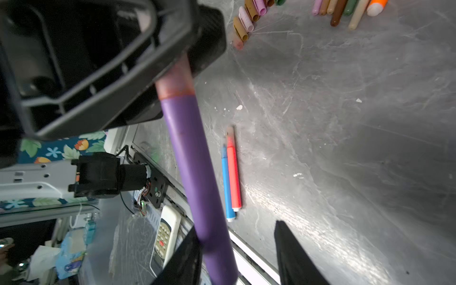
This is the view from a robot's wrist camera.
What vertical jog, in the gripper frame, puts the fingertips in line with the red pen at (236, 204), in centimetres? 11.7 centimetres down.
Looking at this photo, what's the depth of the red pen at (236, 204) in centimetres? Approximately 25.6 centimetres.
